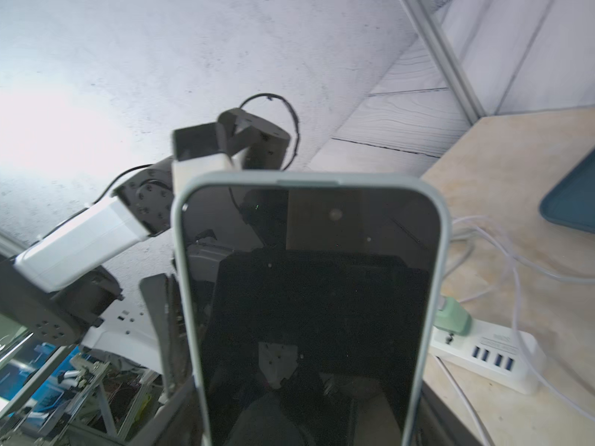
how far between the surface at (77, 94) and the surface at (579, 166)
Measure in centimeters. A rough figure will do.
Best guess: 89 cm.
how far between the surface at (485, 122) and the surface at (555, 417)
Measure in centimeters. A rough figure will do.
Best guess: 55 cm.
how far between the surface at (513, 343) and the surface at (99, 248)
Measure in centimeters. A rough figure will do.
Best guess: 46 cm.
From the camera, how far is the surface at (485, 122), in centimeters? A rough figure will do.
56 cm or so.
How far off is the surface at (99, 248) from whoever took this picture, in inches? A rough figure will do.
I'd say 12 in.
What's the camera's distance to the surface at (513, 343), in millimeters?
That's 240 mm.
